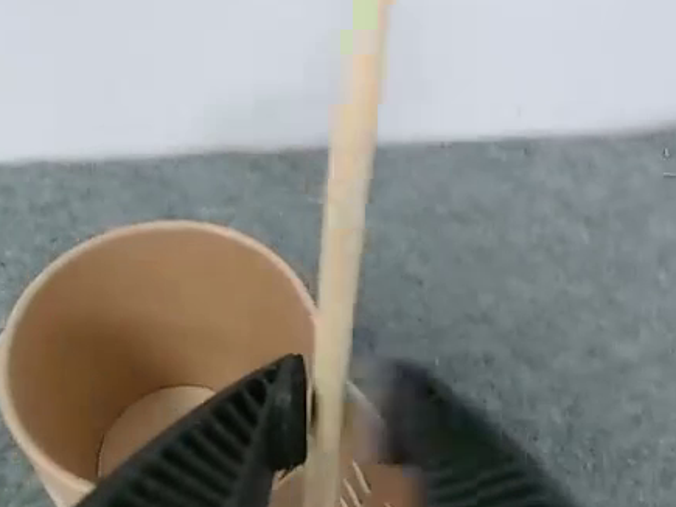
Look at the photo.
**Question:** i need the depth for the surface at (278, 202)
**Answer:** Approx. 44.9 centimeters

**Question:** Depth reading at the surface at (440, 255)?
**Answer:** Approx. 43.4 centimeters

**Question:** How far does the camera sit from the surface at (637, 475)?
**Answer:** Approx. 35.4 centimeters

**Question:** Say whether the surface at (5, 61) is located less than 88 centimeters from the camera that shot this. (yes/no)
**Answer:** Yes

